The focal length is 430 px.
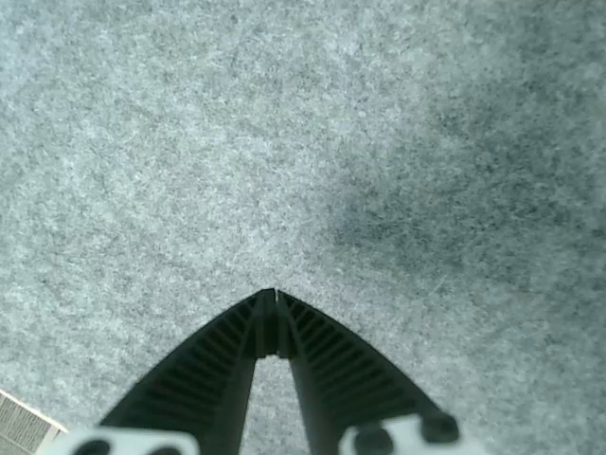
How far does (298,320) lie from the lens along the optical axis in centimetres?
11.6

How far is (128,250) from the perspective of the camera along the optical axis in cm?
16.7

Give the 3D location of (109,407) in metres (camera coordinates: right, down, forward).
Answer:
(-0.082, 0.076, 0.184)

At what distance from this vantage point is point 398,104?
0.145 metres

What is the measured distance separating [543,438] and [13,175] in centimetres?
22.9

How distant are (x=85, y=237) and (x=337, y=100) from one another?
109 mm

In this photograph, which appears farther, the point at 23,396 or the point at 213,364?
the point at 23,396

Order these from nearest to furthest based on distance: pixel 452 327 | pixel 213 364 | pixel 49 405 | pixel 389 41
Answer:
pixel 213 364 < pixel 389 41 < pixel 452 327 < pixel 49 405

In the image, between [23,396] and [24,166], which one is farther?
[23,396]

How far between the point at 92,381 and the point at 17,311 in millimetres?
42

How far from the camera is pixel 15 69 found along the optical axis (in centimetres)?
15.5

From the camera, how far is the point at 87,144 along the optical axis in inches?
6.23

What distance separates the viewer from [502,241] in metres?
0.152

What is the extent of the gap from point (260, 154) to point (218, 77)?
1.17 inches

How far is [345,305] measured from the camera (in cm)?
16.4

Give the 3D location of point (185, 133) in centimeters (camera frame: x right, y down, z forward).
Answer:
(-4.2, -3.5, 15.4)

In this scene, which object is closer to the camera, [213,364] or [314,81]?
[213,364]

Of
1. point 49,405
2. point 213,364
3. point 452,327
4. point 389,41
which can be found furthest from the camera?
point 49,405

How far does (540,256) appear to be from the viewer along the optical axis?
0.152m

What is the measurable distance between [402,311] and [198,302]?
0.261ft

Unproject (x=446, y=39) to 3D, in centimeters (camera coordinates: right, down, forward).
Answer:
(4.7, -6.1, 13.9)

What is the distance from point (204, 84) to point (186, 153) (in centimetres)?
2.5

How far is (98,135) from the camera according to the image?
15.7 cm
